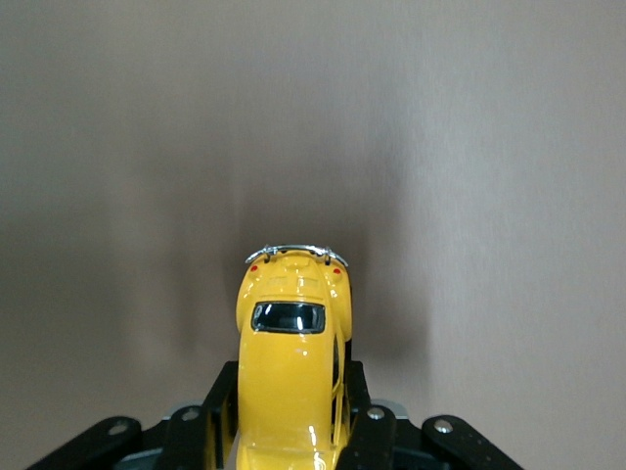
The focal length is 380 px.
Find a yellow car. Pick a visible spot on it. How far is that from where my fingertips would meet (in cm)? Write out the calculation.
Where the fingertips would meet: pixel (292, 382), depth ≈ 16.4 cm
Yellow car: pixel (294, 303), depth ≈ 13.1 cm
Ahead = object depth − fingertip depth = 13.1 − 16.4 = -3.3 cm
Right of the fingertips ≈ 0.3 cm
Down from the fingertips ≈ -4.0 cm
Distance = √(ahead² + right² + down²) = √((-3.3)² + 0.3² + (-4.0)²) = 5.2 cm
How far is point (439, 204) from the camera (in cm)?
16.2
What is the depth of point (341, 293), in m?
0.14
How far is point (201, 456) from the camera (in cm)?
9.0
